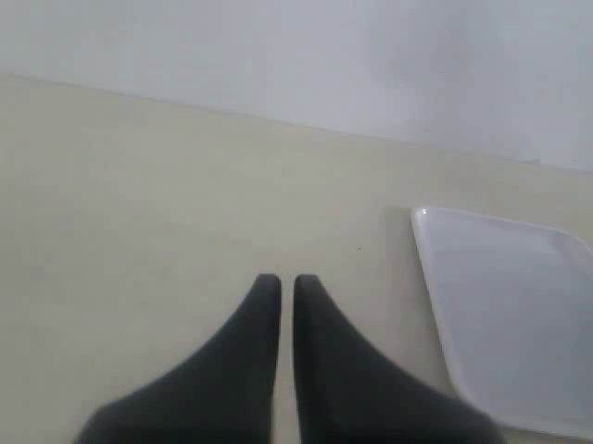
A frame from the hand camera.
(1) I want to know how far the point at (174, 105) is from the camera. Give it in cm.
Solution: About 62.9 centimeters from the camera.
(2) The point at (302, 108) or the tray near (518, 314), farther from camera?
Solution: It would be the point at (302, 108).
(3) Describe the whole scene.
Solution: A mostly bare, pale beige surface stretches out in front of a plain whitish wall. A shallow white tray sits at the right, partly cut off by the edge of the photo. Two dark gripper fingers reach in from the bottom.
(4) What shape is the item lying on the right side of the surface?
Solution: Rectangular with rounded corners
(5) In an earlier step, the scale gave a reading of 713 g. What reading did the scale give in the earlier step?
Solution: 713 g
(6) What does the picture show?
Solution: It shows a pale tabletop with a white tray on the right and a dark two-fingered gripper at the bottom.
